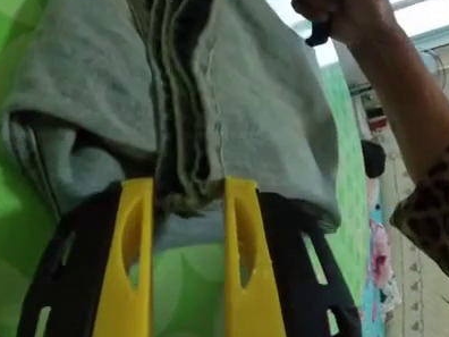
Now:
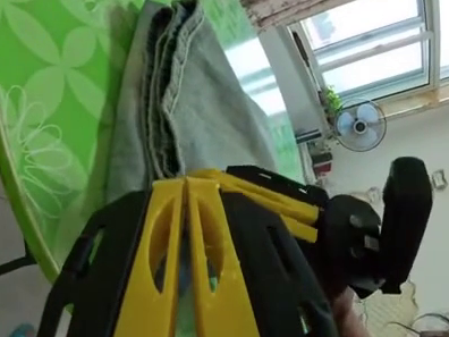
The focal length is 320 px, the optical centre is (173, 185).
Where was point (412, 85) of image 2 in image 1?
out of view
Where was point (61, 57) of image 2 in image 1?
out of view
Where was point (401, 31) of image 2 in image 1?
out of view
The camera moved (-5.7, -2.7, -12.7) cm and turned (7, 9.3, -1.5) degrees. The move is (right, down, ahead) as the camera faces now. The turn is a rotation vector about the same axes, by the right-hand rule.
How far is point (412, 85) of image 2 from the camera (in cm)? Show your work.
Match in image 1: out of view, so can't triangulate
Depth by eye ≈ 290.0 cm
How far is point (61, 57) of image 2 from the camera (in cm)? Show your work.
Match in image 1: out of view, so can't triangulate
Depth by eye ≈ 27.1 cm
